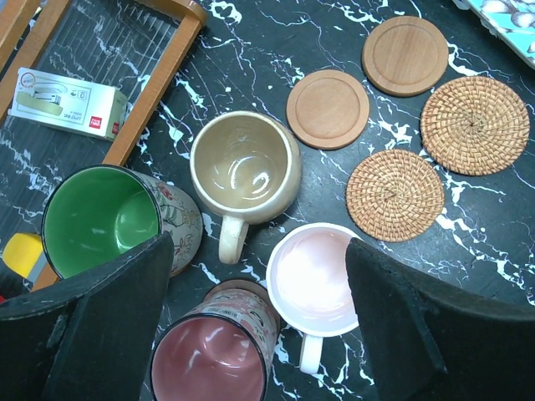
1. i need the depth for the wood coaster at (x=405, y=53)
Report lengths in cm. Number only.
35.2
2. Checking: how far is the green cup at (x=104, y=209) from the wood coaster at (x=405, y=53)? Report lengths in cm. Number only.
35.6
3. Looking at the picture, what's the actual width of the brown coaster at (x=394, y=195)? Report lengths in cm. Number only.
9.5
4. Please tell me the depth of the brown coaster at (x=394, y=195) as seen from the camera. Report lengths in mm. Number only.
340
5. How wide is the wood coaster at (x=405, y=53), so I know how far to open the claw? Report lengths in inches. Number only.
3.6
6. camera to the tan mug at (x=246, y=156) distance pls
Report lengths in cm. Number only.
34.9
